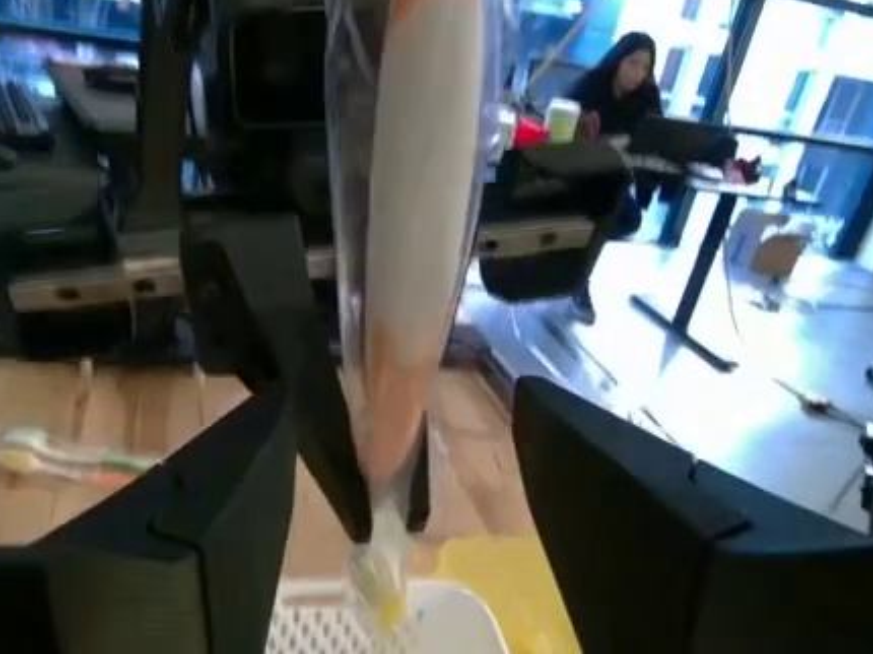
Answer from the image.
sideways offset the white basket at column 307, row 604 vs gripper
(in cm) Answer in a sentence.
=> The left/right gap between the gripper fingers and the white basket measures 3.5 cm left.
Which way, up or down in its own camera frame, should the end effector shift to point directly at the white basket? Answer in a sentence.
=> To be aimed dead at the white basket, I should move in my camera view down.
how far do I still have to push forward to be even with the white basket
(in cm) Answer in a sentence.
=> Measured along the approach axis, the fingertips are short of the white basket by 15.8 cm.
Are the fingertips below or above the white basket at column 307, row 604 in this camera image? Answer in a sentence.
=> The fingertips appear above the white basket at column 307, row 604 in the camera image.
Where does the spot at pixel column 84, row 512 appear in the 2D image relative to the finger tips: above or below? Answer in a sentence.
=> The spot at pixel column 84, row 512 appears below the finger tips in the 2D image.
